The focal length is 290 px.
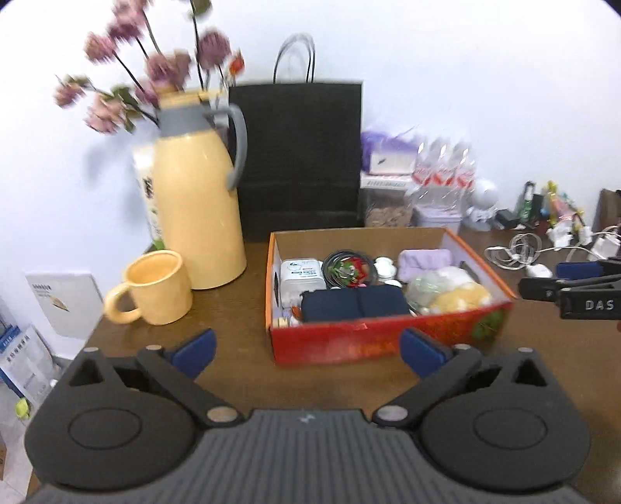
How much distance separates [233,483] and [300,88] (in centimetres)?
54.3

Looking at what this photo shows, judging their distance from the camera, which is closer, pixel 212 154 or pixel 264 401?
pixel 264 401

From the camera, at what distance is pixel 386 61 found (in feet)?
1.656

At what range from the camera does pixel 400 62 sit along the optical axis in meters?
0.506

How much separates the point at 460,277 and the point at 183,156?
17.30 inches

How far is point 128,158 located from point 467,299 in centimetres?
76.1

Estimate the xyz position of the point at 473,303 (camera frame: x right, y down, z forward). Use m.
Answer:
(0.218, 0.059, 0.337)

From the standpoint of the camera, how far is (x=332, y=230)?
485 millimetres

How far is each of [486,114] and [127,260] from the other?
3.479 ft

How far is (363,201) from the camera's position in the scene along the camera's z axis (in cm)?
57.8

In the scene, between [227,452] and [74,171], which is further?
[74,171]

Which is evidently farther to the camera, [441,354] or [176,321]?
[176,321]

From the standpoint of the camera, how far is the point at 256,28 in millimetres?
456

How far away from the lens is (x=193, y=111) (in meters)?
0.343

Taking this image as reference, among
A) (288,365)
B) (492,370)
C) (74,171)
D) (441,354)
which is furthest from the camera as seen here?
(74,171)

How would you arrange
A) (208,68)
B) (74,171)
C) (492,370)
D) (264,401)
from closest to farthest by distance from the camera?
(492,370) → (264,401) → (208,68) → (74,171)

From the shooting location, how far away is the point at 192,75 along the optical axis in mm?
411

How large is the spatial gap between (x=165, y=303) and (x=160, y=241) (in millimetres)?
189

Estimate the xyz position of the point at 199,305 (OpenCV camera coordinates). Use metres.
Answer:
(-0.170, 0.072, 0.424)

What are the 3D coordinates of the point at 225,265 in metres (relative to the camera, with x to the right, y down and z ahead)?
(-0.133, 0.010, 0.452)

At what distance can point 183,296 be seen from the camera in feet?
1.304

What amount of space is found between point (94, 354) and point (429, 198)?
26.91 inches

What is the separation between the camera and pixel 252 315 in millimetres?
405
